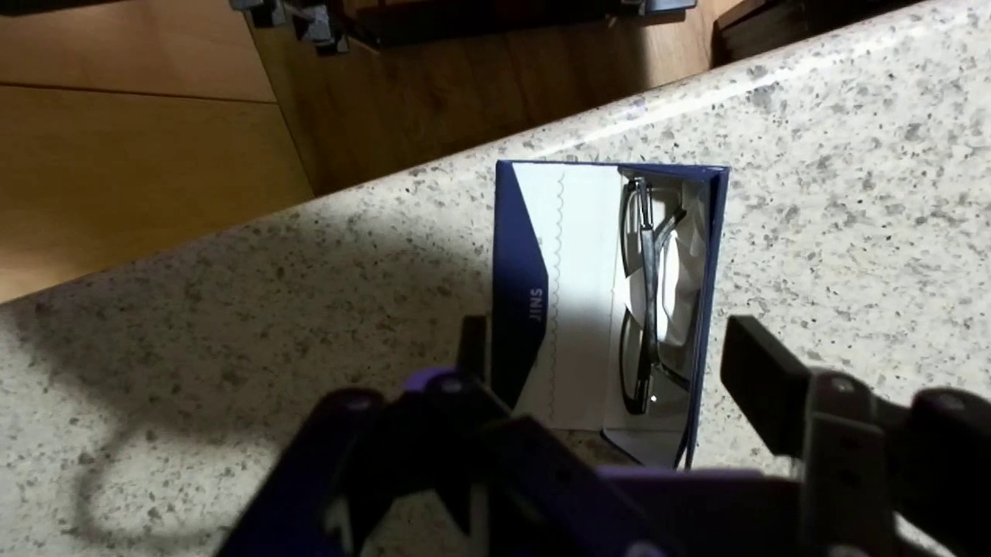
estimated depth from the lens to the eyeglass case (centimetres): 35
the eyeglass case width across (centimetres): 12
